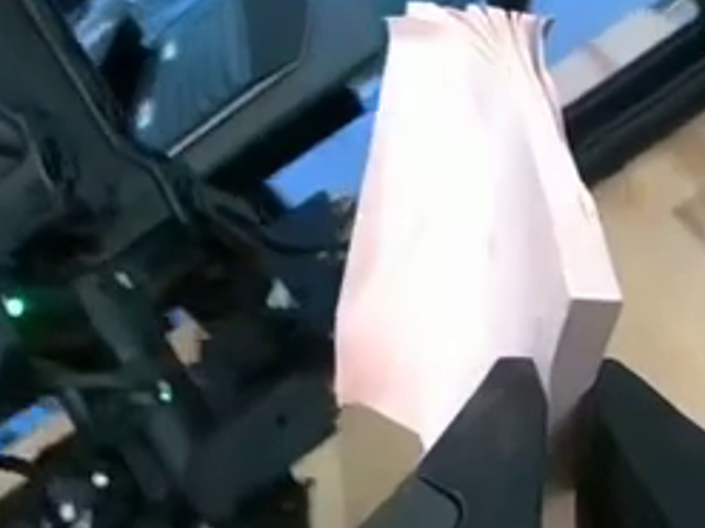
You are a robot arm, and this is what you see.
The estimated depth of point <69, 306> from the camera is 15.4 inches.
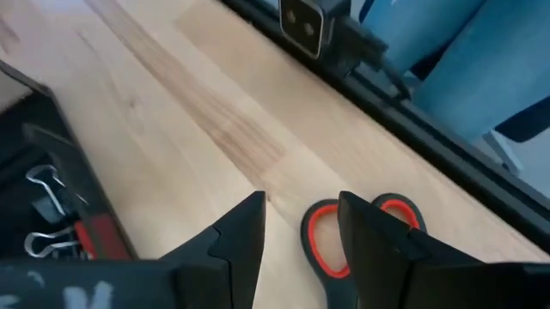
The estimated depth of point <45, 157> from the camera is 7.5 inches.
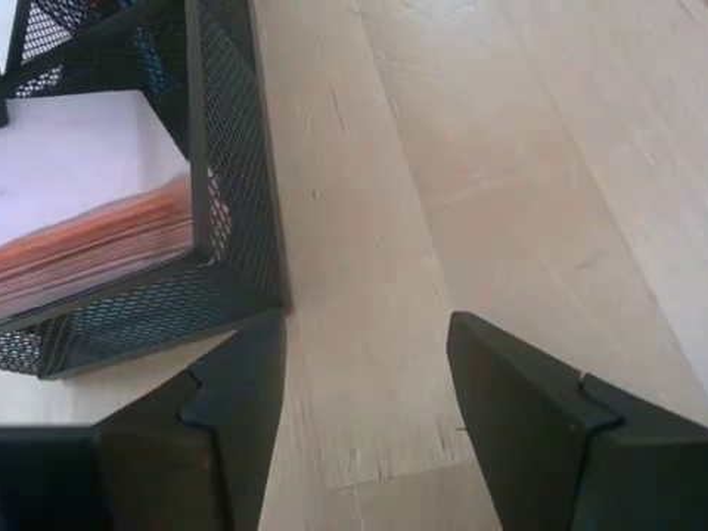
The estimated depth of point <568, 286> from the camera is 5.0 inches.
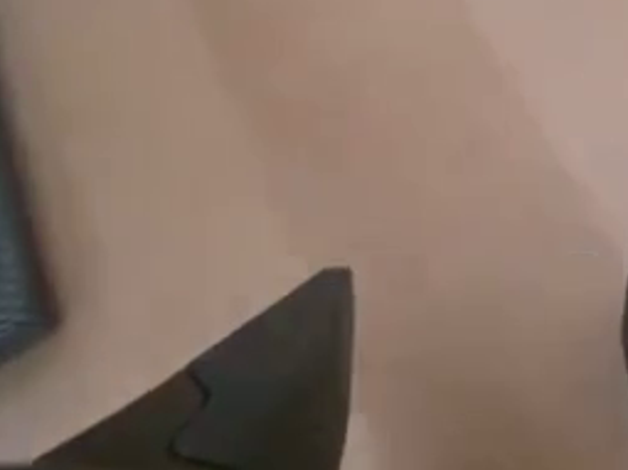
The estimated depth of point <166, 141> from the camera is 6.2 inches.
